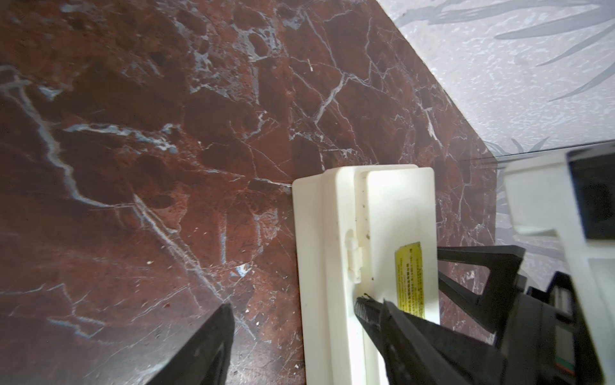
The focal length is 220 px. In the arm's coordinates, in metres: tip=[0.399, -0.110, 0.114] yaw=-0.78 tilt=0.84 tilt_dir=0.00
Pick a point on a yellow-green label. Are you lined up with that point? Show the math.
Yellow-green label: at (408, 255)
Spot straight below the gripper: (229, 267)
Gap right in the picture ≈ 0.102 m
Gap up in the picture ≈ 0.011 m
Picture right, in the arm's axes = (cos(yaw), sin(yaw)) = (cos(-0.78), sin(-0.78)) = (0.711, -0.703)
Picture up, in the arm's axes = (-sin(yaw), cos(yaw)) = (0.703, 0.711)
Move = gap right · picture right + gap up · picture up = 0.102 · (0.711, -0.703) + 0.011 · (0.703, 0.711) = (0.080, -0.064) m
Target = tip + move = (0.399, -0.110) + (0.080, -0.064) = (0.479, -0.174) m
Length of the move = √(0.080² + (-0.064)²) = 0.102 m
Lined up (within 0.02 m)? 0.102 ≥ 0.02, so no
